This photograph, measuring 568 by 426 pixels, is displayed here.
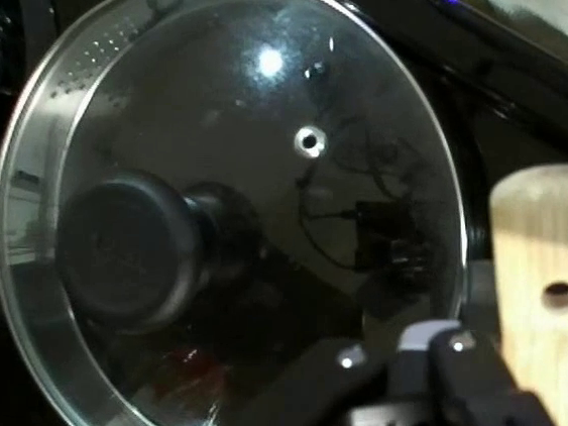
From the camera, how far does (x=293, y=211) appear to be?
0.28 m

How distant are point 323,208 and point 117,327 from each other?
0.266ft

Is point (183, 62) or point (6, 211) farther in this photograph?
point (6, 211)

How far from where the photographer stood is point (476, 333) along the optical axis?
5.05 inches

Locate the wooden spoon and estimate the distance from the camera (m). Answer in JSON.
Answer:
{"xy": [565, 363], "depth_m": 0.144}

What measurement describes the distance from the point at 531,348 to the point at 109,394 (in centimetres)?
23.5

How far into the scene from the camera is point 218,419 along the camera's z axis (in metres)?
0.32

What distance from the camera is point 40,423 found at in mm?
387

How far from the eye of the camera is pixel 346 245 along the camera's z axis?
273mm

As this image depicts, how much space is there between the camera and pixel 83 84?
0.33m

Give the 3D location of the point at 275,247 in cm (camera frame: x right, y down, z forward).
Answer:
(-0.2, 1.3, 28.4)

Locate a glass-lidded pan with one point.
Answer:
[242,111]

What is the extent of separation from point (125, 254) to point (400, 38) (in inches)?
5.28

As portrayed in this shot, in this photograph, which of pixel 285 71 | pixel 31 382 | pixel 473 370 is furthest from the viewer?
pixel 31 382

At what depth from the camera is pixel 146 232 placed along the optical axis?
24.4 centimetres

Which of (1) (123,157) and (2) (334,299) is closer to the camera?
(2) (334,299)

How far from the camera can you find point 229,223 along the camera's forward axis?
0.27 metres

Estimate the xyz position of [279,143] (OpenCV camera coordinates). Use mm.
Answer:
(-1, -25, 280)

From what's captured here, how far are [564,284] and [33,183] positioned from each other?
0.820 ft
